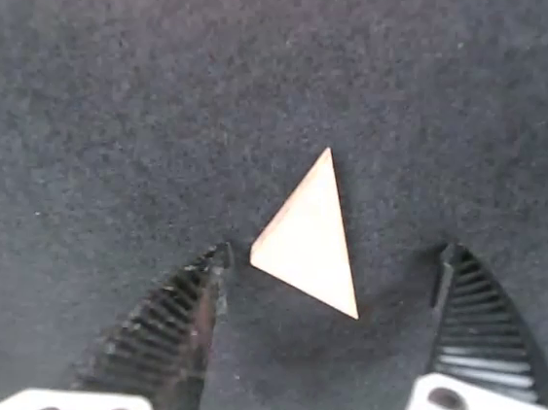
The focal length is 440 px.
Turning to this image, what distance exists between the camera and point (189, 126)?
106 millimetres

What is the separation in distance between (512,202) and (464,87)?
0.117 feet

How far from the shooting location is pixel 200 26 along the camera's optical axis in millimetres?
96

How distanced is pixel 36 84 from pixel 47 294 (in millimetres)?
61

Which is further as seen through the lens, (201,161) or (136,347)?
(201,161)

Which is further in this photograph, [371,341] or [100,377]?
[371,341]

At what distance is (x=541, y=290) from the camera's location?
133mm

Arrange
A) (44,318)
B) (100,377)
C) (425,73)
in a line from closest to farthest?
(100,377) → (425,73) → (44,318)

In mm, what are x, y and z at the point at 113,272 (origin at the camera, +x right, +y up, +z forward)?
(-45, -19, 125)

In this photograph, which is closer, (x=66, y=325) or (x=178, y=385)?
(x=178, y=385)

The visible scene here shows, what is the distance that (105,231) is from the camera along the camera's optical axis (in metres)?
0.118

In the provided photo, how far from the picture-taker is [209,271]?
11.0 cm

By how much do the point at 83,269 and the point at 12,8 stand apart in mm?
68

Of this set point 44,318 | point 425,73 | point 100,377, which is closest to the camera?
point 100,377

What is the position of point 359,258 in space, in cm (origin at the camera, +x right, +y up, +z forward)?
(2.4, -1.5, 12.5)

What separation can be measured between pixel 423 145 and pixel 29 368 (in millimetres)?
137

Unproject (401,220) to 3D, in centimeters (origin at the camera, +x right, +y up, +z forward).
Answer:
(3.4, -0.4, 12.0)

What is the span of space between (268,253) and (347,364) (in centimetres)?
5.0

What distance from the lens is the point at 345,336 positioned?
5.46 inches

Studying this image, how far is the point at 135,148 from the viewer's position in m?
0.108

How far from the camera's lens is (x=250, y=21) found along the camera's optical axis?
95 millimetres

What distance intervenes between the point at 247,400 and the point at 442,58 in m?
0.121

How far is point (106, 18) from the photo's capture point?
0.310 ft
